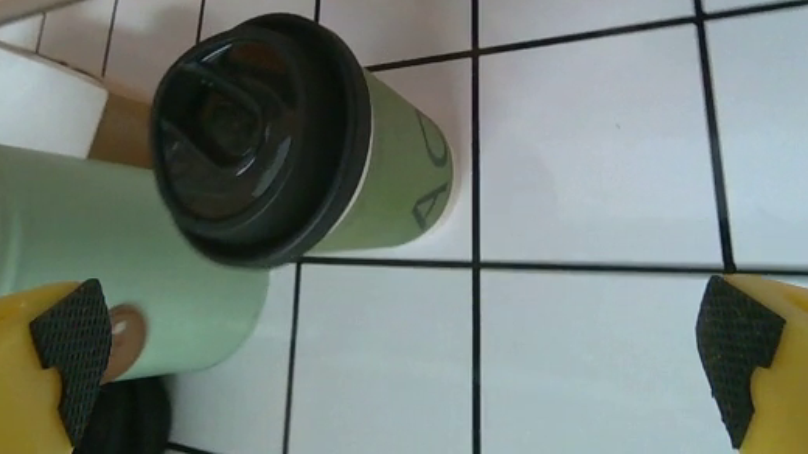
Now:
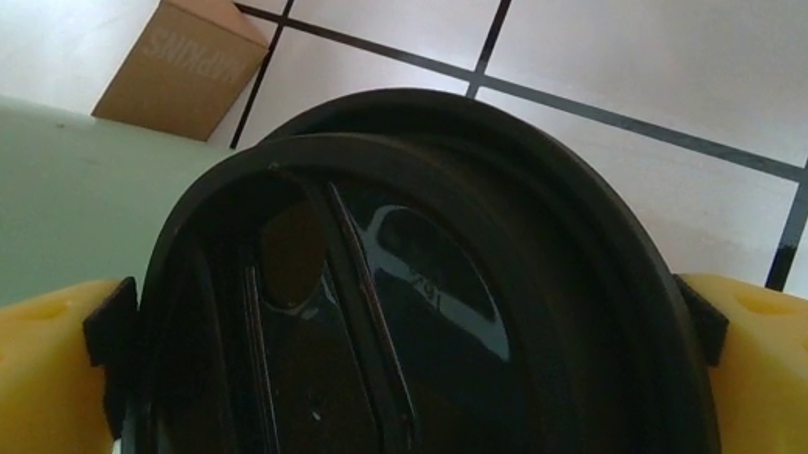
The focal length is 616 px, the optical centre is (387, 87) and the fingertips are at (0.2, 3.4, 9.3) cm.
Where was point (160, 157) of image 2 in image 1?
[136, 170]
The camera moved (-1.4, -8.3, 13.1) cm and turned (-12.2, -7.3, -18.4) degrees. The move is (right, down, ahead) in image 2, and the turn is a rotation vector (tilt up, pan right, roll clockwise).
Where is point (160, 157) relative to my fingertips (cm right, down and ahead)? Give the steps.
Same point in image 1: (136, 170)
Lens distortion: small
Corrected for the turn = (136, 170) rotated by (12.2, 7.3, 18.4) degrees = (229, -29)
Shift in y = -29 - 157 = -186 px
Pixels from centre = -29 - 87 = -116 px
Depth = (focal length × move down - pixels from centre × move ahead) / shift = (616 × (-8.3) - (-116) × 13.1) / (-186) = (-5112.8 - (-1519.6)) / (-186) = -3593.2 / (-186) = 19.3 cm
Right of the camera = (x - centre x) × depth / focal length = (160 - 387) × 19.3 / 616 = -7.1 cm
Down from the camera = (y - centre y) × depth / focal length = (157 - 87) × 19.3 / 616 = 2.2 cm
Offset = (right, down, depth) - fingertips = (-7.1, 2.2, 19.3) - (0.2, 3.4, 9.3) = (-7.3, -1.2, 10.0) cm
Is that point where the fingertips would close? no
